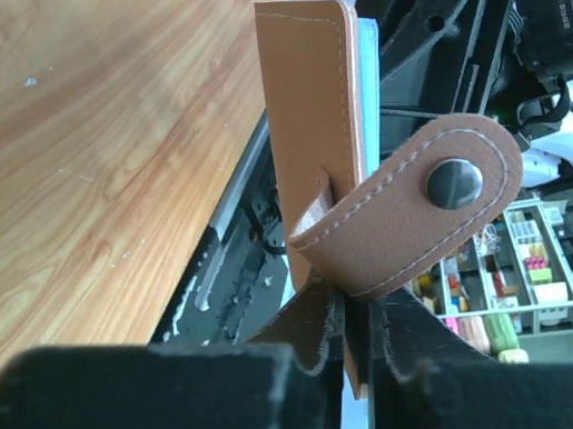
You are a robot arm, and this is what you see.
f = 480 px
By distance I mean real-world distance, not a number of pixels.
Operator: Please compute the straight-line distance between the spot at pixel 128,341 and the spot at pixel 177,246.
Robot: Approx. 7.2 centimeters
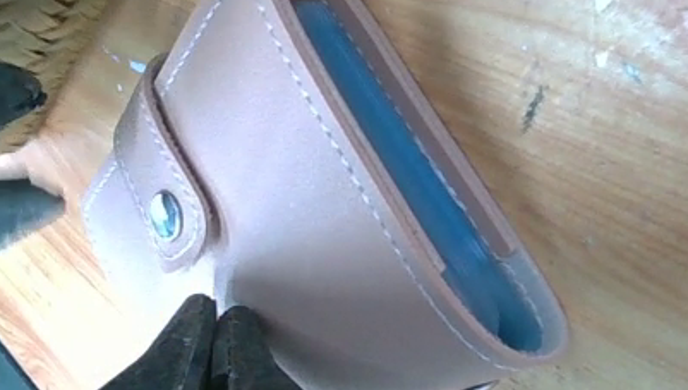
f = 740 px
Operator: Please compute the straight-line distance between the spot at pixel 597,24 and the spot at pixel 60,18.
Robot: Approx. 12.1 centimeters
